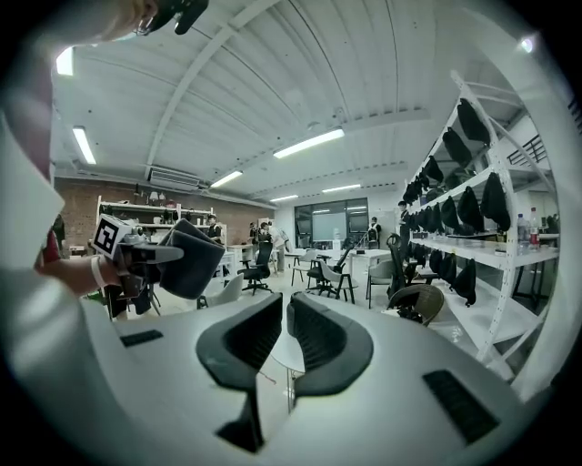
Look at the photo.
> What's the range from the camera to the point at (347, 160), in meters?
3.08m.
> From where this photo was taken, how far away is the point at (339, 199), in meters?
Approximately 4.90m.
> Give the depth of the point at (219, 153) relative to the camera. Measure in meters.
Depth: 2.55m.
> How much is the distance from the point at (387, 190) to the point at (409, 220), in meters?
It's about 3.40m.
